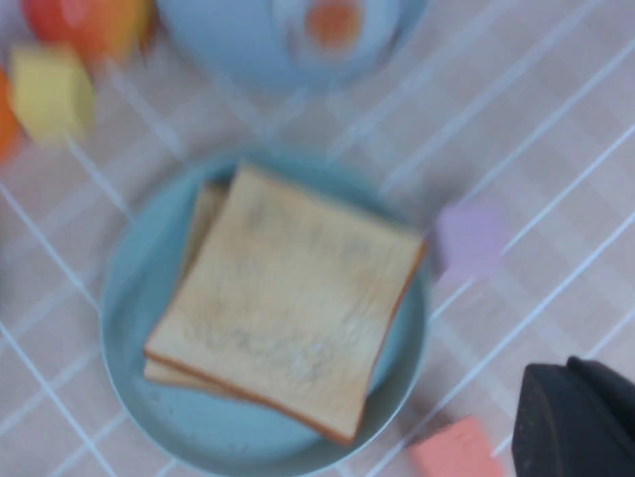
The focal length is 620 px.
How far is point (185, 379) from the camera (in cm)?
31.2
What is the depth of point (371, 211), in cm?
35.0
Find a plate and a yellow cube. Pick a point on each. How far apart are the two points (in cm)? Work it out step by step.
Plate: at (151, 390), depth ≈ 33.3 cm
Yellow cube: at (51, 93), depth ≈ 35.1 cm
Gap across the image ≈ 17.5 cm
Depth gap = 35.1 - 33.3 = 1.8 cm
Straight-line distance = sqrt(gap across the image^2 + depth gap^2) = sqrt(17.5^2 + 1.8^2) = 17.6 cm
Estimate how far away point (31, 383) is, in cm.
34.0
